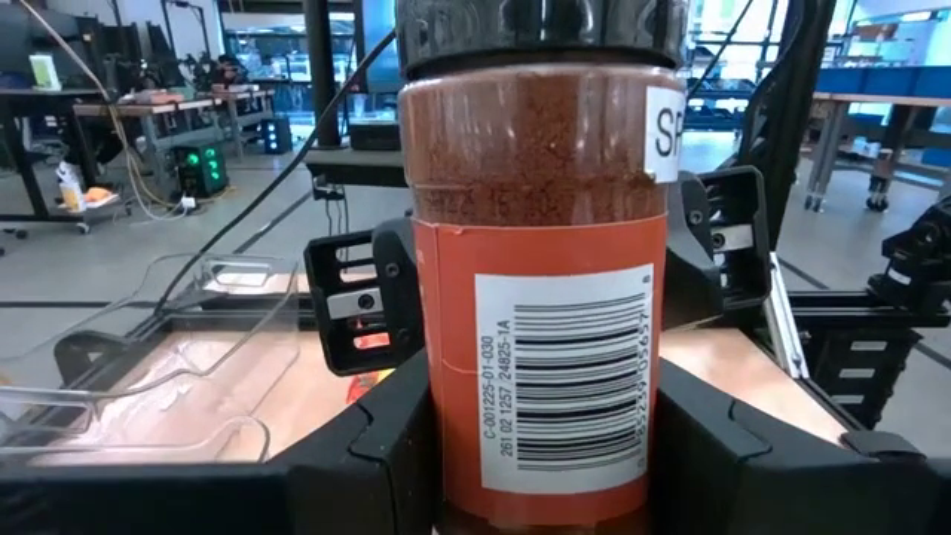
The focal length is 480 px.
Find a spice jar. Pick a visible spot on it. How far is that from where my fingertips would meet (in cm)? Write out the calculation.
Where the fingertips would meet: pixel (523, 356), depth ≈ 11.0 cm
Spice jar: pixel (543, 94), depth ≈ 6.0 cm
Ahead = object depth - fingertip depth = 6.0 - 11.0 = -5.0 cm
Right of the fingertips ≈ -0.2 cm
Down from the fingertips ≈ -4.1 cm
Distance = √(ahead² + right² + down²) = √((-5.0)² + (-0.2)² + (-4.1)²) = 6.5 cm
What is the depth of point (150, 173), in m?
4.149
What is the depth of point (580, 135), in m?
0.061
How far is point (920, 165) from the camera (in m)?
3.720
